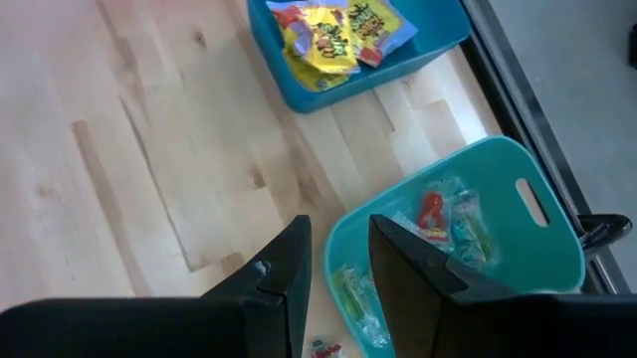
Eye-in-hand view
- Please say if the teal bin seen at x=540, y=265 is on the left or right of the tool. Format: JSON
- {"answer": "right"}
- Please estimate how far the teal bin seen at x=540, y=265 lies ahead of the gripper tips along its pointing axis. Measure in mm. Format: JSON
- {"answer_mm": 146}
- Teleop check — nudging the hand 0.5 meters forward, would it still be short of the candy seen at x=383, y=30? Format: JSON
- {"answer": false}
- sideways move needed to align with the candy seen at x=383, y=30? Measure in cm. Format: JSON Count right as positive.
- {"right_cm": 6.0}
